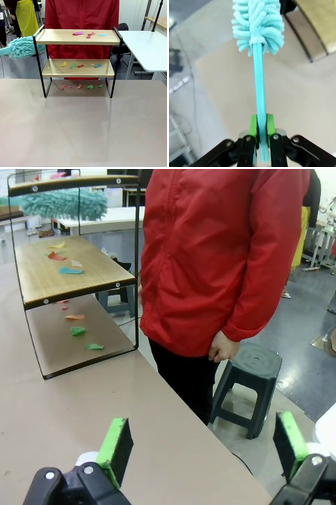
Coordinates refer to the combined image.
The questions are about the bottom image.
Between the surface at column 161, row 213 and the surface at column 335, row 265, the distance is 4.689 m.
The distance from the camera to the dark stool at column 248, row 382 comes out to 1.235 m.
The surface at column 334, row 320 lies at roughly 2.568 m from the camera.
Comparing the surface at column 133, row 216 with the surface at column 110, row 340, the object at greater depth is the surface at column 133, row 216.
The distance from the camera to the surface at column 104, row 391 comes out to 0.473 m.
The surface at column 161, row 213 appears at a camera distance of 0.632 m.
The surface at column 334, row 320 lies at a distance from the dark stool at column 248, row 382 of about 1.993 m.
